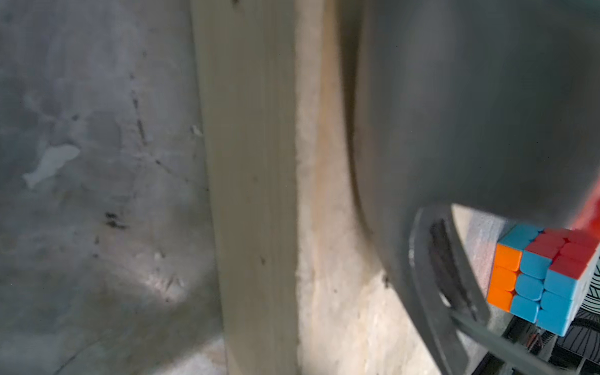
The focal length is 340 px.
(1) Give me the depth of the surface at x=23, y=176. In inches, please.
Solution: About 2.6 in from the camera.
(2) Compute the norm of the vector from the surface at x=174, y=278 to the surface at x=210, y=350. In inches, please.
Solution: approx 1.1 in
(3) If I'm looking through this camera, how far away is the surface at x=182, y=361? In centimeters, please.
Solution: Roughly 9.8 cm.
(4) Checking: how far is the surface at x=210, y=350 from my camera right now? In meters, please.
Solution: Around 0.104 m.
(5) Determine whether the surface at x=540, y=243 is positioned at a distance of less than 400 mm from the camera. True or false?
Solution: True
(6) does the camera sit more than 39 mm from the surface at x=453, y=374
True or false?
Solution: True
